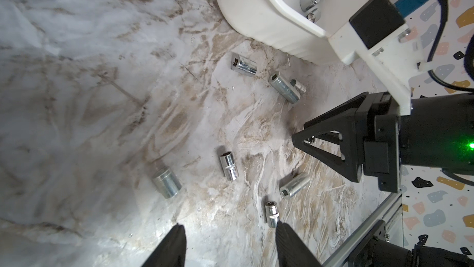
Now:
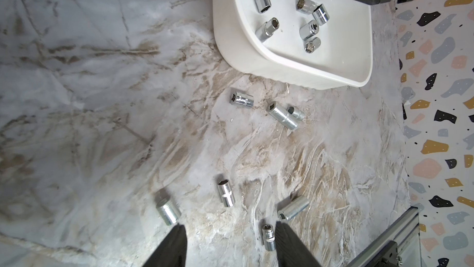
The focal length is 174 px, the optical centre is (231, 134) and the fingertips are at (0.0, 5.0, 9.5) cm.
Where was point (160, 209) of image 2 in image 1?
[157, 180]
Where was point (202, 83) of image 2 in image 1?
[201, 44]
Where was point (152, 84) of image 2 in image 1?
[144, 36]
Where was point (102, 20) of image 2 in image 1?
out of view
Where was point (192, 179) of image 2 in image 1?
[192, 150]
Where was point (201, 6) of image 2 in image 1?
out of view
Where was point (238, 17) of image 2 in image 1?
out of view
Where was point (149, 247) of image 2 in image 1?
[144, 225]
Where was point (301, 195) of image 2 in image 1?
[302, 172]
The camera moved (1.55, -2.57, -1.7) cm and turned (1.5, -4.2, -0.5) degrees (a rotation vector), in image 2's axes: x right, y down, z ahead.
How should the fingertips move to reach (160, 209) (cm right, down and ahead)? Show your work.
Match in image 1: (157, 180)
Lens distortion: small, but non-square pixels can throw off triangulation
Depth by eye ≈ 15.0 cm
Right of the camera ≈ -6.1 cm
Down from the camera ≈ 6.0 cm
From the fingertips = (right, down, depth) - fingertips = (-6.1, 6.0, 15.0) - (0.0, 5.0, 9.5) = (-6.1, 1.0, 5.5) cm
Would closing now pinch that exact spot? no
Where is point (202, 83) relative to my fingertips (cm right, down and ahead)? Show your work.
Match in image 1: (201, 44)
Lens distortion: small
Corrected for the turn = (201, 44) rotated by (-1.5, 4.2, 0.5) degrees = (215, 50)
Shift in y = 50 - 83 = -33 px
Pixels from centre = 50 - 134 = -84 px
Depth = (focal length × move down - pixels from centre × move ahead) / shift = (174 × (-2.57) - (-84) × (-1.7)) / (-33) = (-447.18 - 142.8) / (-33) = -589.98 / (-33) = 17.9 cm
Right of the camera ≈ -3.0 cm
Down from the camera ≈ -4.9 cm
From the fingertips = (right, down, depth) - fingertips = (-3.0, -4.9, 17.9) - (0.0, 5.0, 9.5) = (-3.0, -9.9, 8.4) cm
Would closing now pinch that exact spot? no
